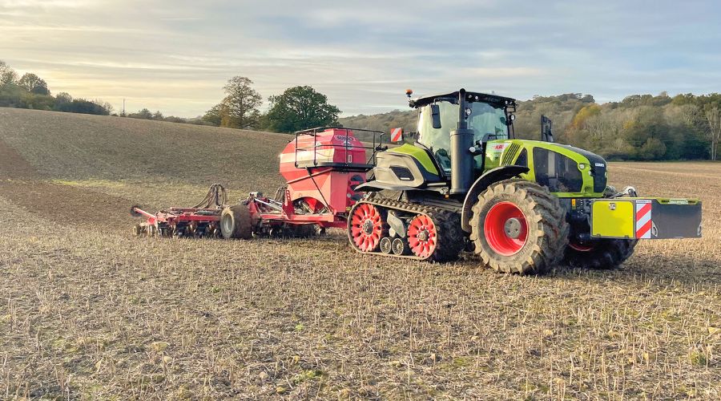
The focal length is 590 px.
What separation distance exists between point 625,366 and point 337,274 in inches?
177

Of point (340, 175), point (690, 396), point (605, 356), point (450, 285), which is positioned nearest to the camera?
point (690, 396)

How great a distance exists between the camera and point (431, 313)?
602 cm

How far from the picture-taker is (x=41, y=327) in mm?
5480

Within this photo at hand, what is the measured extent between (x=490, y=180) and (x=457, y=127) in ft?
3.19

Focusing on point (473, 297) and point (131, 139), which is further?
point (131, 139)

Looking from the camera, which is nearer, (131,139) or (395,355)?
(395,355)

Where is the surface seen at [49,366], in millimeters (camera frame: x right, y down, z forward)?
(-2341, 1244, 4422)

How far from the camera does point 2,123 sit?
134 feet

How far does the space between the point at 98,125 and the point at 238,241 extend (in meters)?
36.9

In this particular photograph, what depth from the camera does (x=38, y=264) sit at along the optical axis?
901 centimetres

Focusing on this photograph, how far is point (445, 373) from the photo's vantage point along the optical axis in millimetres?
4301

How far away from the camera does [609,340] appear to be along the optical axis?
5141 millimetres

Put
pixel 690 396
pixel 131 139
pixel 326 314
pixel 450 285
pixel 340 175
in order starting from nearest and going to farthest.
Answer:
pixel 690 396 → pixel 326 314 → pixel 450 285 → pixel 340 175 → pixel 131 139

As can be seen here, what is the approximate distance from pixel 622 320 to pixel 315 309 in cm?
308

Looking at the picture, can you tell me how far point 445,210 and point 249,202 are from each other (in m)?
6.03

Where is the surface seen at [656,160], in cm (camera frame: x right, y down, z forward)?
(2815, -377, 5591)

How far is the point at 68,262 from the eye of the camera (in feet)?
30.1

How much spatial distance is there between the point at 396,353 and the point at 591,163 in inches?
201

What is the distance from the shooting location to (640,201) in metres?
7.28

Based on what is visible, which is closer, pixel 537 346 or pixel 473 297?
pixel 537 346

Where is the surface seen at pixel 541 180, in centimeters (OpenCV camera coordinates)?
(263, -30, 857)

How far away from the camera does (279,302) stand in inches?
258
